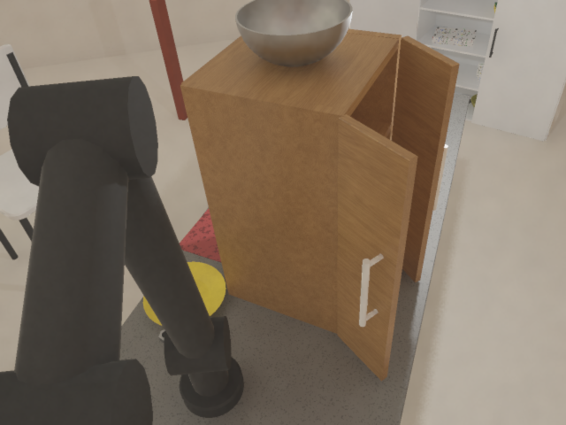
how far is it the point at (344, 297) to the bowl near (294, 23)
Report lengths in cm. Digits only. 48.4
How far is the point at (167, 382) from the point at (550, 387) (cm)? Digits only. 130.8
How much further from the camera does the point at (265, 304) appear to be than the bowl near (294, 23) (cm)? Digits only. 21.5
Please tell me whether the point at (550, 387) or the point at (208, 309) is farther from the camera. point at (550, 387)
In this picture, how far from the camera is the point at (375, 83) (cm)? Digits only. 88.4
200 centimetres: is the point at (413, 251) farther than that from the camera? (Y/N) N
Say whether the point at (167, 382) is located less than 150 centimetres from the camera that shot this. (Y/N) Y
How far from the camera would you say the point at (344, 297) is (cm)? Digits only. 87.6
